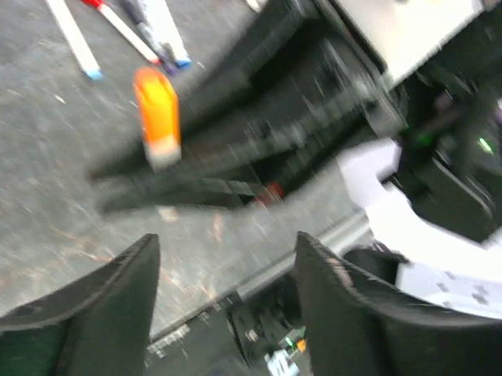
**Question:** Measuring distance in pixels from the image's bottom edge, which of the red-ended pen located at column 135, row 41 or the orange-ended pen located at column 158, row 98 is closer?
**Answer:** The orange-ended pen.

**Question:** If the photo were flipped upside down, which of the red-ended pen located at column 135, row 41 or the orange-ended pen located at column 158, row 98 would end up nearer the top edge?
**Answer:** The orange-ended pen.

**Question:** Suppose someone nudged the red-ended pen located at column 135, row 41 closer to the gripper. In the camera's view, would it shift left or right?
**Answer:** Right.

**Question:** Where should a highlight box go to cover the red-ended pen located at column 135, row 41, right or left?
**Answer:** Left.

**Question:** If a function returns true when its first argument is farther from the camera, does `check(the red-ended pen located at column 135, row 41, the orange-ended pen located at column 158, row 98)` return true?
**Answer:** Yes.

